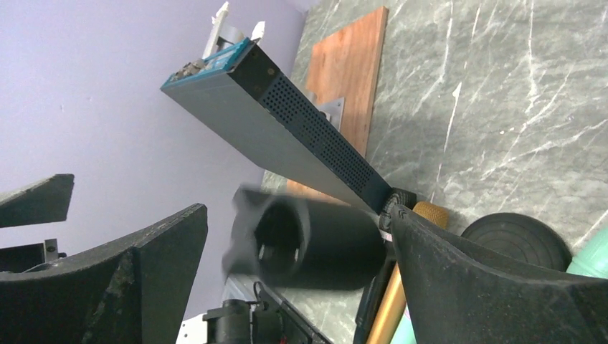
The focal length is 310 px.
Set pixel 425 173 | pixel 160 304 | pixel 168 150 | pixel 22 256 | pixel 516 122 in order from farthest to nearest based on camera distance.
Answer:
pixel 168 150 > pixel 425 173 > pixel 516 122 > pixel 22 256 > pixel 160 304

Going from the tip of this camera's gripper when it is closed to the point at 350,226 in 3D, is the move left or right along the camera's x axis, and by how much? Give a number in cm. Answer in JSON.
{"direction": "right", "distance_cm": 2.4}

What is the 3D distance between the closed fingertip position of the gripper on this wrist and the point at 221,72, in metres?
0.207

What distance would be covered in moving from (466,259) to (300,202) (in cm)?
6.9

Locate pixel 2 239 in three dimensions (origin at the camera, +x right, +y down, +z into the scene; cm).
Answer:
(-57.7, 13.0, 58.0)

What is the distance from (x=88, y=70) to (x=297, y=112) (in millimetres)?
547

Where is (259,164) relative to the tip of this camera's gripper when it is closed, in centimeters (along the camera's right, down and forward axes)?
(-11.5, -3.4, 61.0)

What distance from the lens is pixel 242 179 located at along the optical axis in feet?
2.773

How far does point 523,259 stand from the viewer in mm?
302

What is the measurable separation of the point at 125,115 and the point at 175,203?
0.752 feet

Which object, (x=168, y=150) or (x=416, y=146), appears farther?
(x=168, y=150)

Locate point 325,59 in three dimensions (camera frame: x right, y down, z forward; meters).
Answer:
(0.035, -0.250, 0.697)

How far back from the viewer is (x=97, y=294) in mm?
72

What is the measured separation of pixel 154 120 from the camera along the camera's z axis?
2.333 ft

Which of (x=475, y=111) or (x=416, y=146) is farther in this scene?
(x=416, y=146)

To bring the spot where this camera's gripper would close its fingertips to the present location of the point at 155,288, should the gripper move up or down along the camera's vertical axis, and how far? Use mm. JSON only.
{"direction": "down", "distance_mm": 19}

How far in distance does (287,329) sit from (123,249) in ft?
1.880

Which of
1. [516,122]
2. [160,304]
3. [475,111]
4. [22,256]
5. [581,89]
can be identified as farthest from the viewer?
[475,111]

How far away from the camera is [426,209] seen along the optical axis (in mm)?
376

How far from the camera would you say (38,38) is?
58.7 centimetres

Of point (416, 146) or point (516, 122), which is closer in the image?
point (516, 122)

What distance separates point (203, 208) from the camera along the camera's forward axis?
0.142 meters

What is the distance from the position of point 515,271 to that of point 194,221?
0.112 meters

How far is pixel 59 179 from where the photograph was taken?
237 millimetres

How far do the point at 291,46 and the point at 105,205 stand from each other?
613 mm

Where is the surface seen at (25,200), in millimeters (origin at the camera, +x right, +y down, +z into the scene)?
(-218, 23, 236)

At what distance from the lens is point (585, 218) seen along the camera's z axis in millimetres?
288
